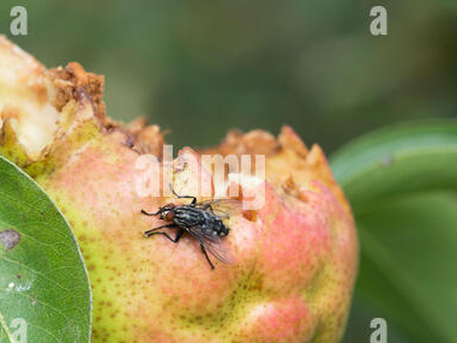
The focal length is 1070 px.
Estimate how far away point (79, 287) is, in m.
0.145
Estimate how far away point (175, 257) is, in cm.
15.5
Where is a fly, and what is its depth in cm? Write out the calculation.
Location: (199, 223)
Endpoints: (142, 210), (228, 232)
Apparent size = sqrt((228 - 142)^2 + (232 - 210)^2) = 89 px
Actual size ≈ 1.3 cm
Distance from the camera = focal length * actual size / apparent size = 1070 * 1.3 / 89 = 15.6 cm
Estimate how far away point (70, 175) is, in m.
0.158
